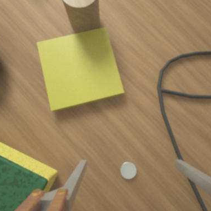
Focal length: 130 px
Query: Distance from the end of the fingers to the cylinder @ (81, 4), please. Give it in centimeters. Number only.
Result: 18.8
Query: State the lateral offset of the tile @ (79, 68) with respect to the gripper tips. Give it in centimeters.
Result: left 6.3
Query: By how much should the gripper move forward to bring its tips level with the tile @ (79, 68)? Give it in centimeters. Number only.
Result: 3.8
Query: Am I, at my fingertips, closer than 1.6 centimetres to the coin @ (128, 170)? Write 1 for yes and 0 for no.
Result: 0
